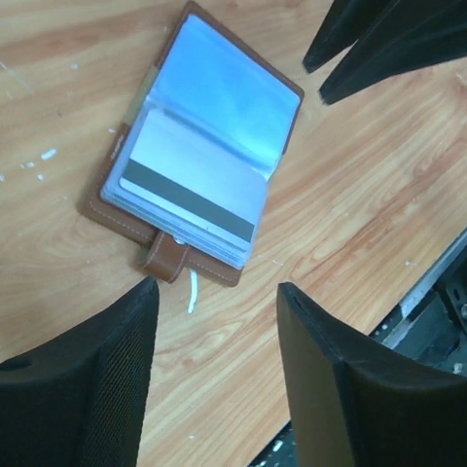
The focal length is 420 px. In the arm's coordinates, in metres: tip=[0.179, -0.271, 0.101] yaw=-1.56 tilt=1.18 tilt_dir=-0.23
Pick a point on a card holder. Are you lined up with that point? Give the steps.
Card holder: pixel (168, 255)
Where the gripper would land, going straight down: (134, 306)
Error right in the image ≈ 0.013 m
Error up in the image ≈ 0.027 m
Image right, in the arm's axes = (cos(yaw), sin(yaw)) = (cos(-1.56), sin(-1.56)) = (0.011, -1.000)
Image up, in the arm's axes = (-sin(yaw), cos(yaw)) = (1.000, 0.011)
Move = error right × image right + error up × image up = 0.013 × (0.011, -1.000) + 0.027 × (1.000, 0.011) = (0.027, -0.013) m
New position = tip + move = (0.179, -0.271) + (0.027, -0.013) = (0.206, -0.284) m
Distance to move = √(0.027² + (-0.013)²) = 0.030 m
Lined up (within 0.02 m)? 0.030 ≥ 0.02, so no
